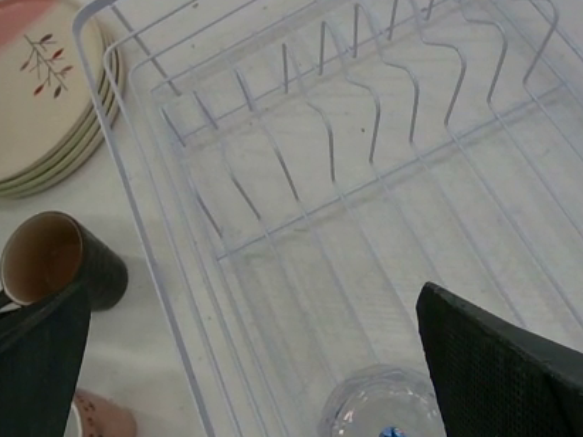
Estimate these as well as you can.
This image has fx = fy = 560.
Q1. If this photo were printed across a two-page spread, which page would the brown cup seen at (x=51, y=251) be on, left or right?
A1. Left

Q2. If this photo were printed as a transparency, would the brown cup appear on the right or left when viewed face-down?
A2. Right

